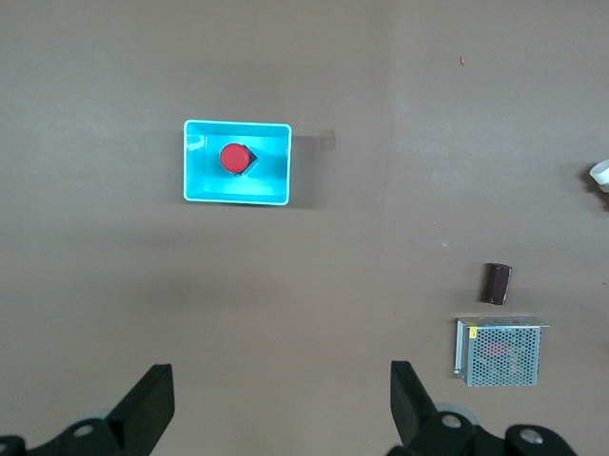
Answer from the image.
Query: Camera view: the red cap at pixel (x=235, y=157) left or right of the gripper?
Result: For the red cap at pixel (x=235, y=157), it's left.
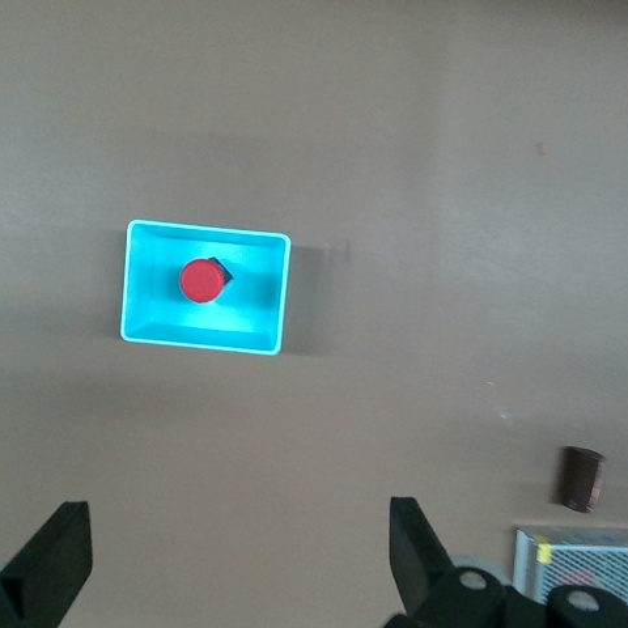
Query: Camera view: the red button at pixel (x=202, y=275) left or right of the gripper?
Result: For the red button at pixel (x=202, y=275), it's left.
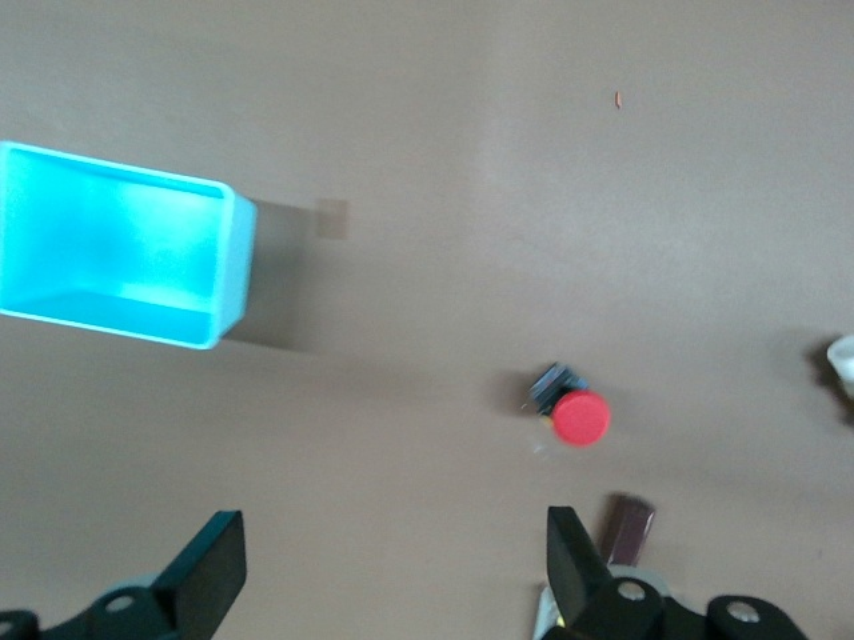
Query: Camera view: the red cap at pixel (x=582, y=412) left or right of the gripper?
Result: For the red cap at pixel (x=582, y=412), it's right.
